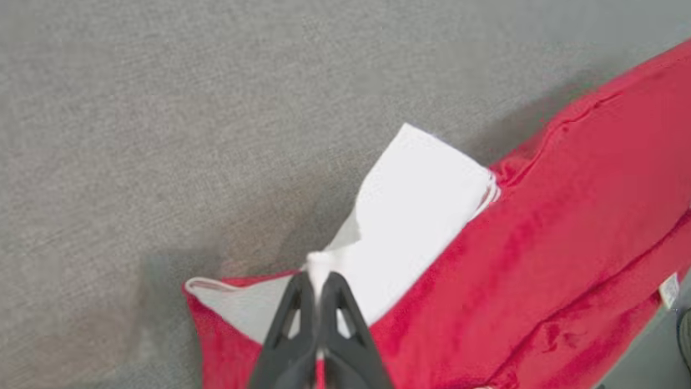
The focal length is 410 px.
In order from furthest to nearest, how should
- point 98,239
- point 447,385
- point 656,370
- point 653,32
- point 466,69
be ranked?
point 656,370 > point 653,32 > point 466,69 > point 447,385 > point 98,239

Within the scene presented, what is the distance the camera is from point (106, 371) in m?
0.174

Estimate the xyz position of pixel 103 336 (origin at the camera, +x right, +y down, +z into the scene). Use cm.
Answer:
(-11.3, 6.6, 17.8)

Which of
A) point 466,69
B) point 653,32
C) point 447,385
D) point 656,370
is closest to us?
point 447,385

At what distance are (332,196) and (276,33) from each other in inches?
4.11

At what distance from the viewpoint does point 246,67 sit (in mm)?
244

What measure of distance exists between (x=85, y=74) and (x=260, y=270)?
0.133m

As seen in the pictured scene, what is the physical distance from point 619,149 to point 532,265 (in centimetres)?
11.4

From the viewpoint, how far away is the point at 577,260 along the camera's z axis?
29.1cm

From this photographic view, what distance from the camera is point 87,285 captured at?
18.0 centimetres

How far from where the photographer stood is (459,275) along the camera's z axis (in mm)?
256

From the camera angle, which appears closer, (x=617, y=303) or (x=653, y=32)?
(x=617, y=303)

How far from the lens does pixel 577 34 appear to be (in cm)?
41.7

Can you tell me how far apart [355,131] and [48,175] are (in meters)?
0.169

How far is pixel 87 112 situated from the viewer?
20.2 cm

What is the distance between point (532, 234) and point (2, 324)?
30.2 cm

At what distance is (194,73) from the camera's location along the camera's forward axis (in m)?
0.230

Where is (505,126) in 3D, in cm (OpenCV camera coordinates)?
(12.5, -5.2, 33.2)

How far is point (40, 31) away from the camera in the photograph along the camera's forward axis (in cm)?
20.5

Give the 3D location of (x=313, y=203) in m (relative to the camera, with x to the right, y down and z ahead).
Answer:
(-0.019, 0.006, 0.240)

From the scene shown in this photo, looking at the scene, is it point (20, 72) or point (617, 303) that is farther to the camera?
point (617, 303)

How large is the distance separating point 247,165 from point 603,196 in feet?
0.827

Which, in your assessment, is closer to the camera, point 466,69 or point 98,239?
point 98,239
